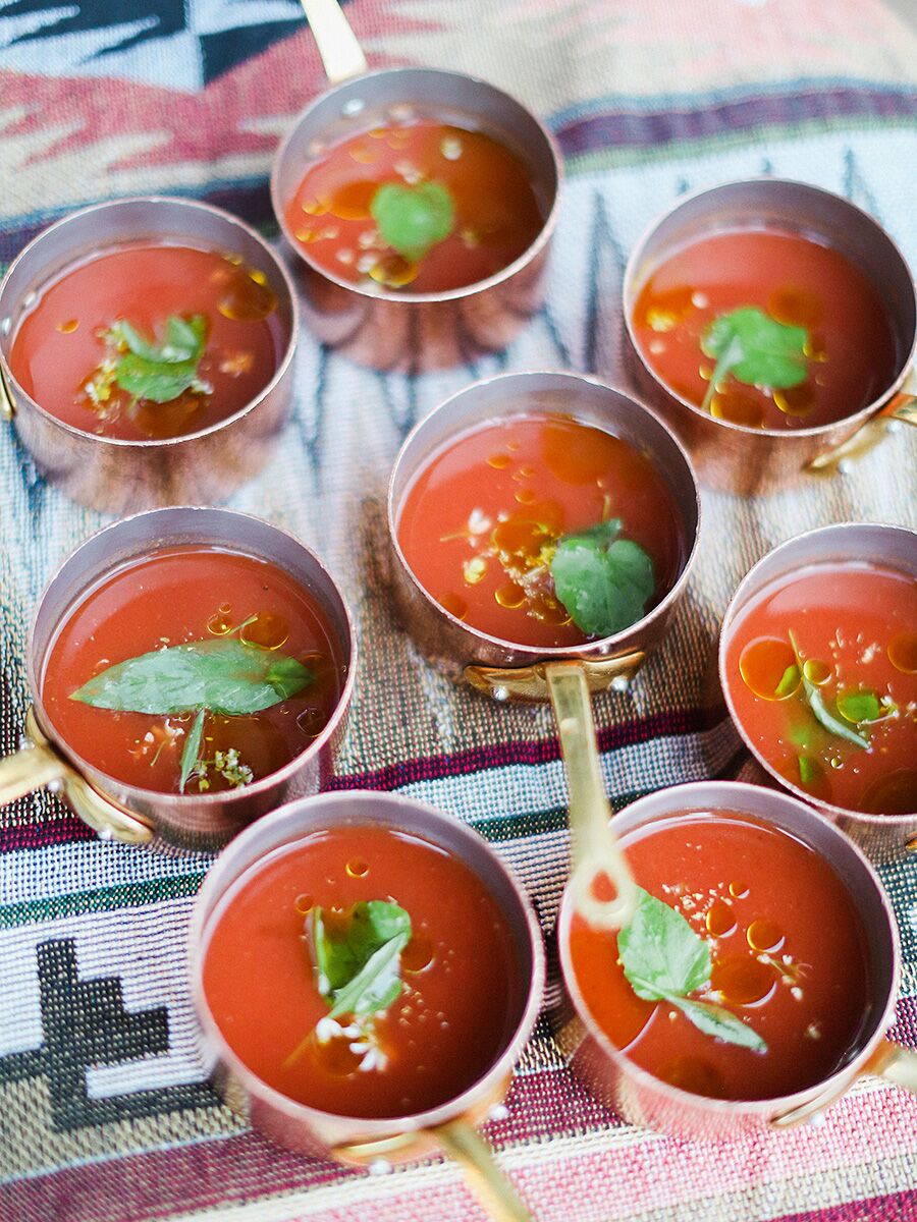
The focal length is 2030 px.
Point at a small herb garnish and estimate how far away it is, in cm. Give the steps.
Pixel: (200, 689)
Endpoints: (69, 697), (310, 682)
Size in pixels = sqrt((310 - 69)^2 + (697 - 682)^2) = 241 px
Physical size ≈ 6.3 cm
Depth = focal length * physical size / size in pixels = 2030 * 6.3 / 241 = 53.1 cm
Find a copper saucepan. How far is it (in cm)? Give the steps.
Pixel: (554, 661)
Endpoints: (520, 378), (598, 921)
Size in pixels = sqrt((598 - 520)^2 + (921 - 378)^2) = 549 px
Physical size ≈ 14.5 cm
Depth = focal length * physical size / size in pixels = 2030 * 14.5 / 549 = 53.6 cm
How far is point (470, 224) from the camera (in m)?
0.630
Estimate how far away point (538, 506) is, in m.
0.575
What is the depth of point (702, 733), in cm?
56.2
